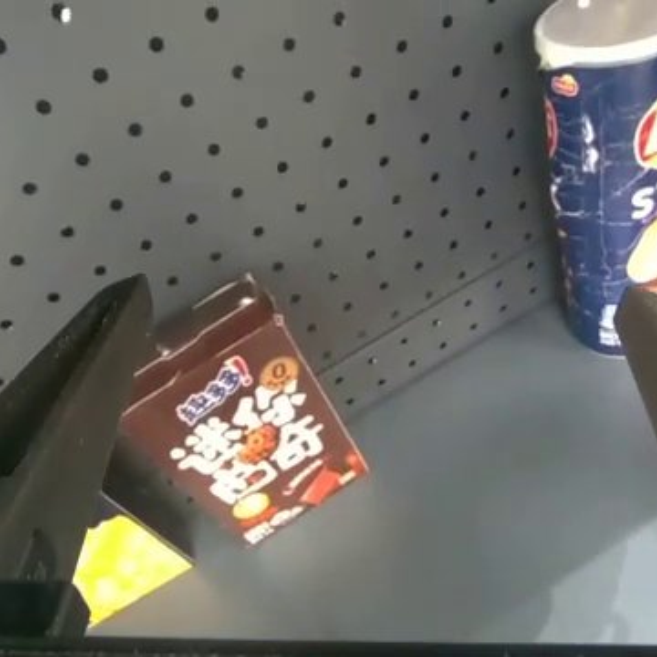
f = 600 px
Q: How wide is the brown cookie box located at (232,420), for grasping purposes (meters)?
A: Looks like 0.090 meters.
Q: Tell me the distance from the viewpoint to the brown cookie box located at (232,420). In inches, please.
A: The camera is 12.1 inches from the brown cookie box located at (232,420).
